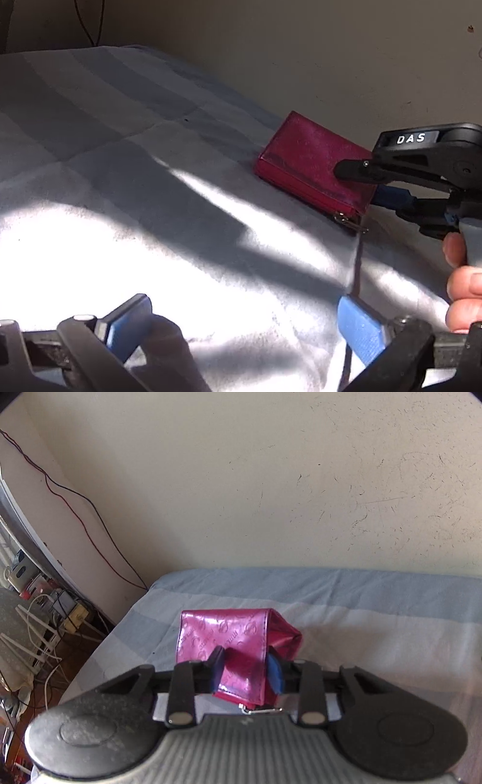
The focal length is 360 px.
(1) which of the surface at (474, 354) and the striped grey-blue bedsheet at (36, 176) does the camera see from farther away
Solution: The striped grey-blue bedsheet at (36, 176).
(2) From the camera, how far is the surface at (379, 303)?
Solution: ~22.3 cm.
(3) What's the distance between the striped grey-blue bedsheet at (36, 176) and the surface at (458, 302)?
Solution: ~26.2 cm.
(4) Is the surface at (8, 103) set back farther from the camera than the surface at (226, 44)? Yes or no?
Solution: No.
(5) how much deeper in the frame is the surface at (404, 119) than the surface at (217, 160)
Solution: ~10.7 cm.
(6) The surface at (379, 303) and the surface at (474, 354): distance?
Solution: ~16.0 cm.
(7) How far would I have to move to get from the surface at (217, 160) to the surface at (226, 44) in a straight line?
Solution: ~23.6 cm.
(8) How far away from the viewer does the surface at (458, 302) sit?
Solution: ~18.2 cm.
